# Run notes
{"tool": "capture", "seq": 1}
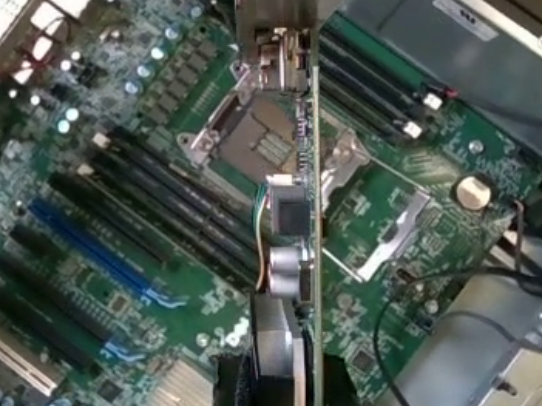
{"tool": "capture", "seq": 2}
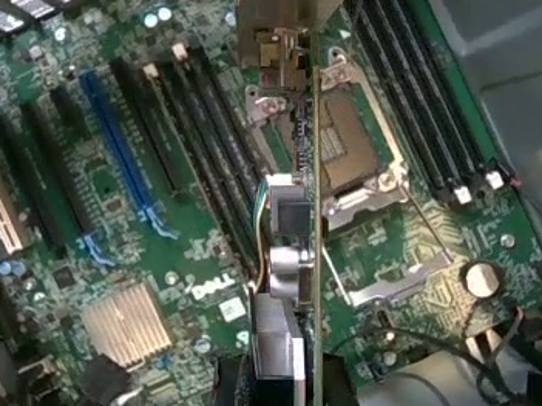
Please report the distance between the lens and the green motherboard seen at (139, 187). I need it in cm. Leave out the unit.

36.0

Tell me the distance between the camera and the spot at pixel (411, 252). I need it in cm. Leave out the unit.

37.7

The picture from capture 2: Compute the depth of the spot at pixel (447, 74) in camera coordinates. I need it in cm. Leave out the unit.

36.8

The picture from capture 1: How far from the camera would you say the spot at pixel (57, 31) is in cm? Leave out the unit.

34.5

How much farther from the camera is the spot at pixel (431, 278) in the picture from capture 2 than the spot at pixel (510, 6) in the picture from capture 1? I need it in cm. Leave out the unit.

15.7

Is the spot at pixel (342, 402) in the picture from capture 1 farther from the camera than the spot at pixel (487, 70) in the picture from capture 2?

no

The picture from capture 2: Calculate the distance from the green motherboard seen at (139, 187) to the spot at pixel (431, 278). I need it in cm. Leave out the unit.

18.4

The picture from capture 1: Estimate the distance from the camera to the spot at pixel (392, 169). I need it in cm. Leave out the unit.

37.6

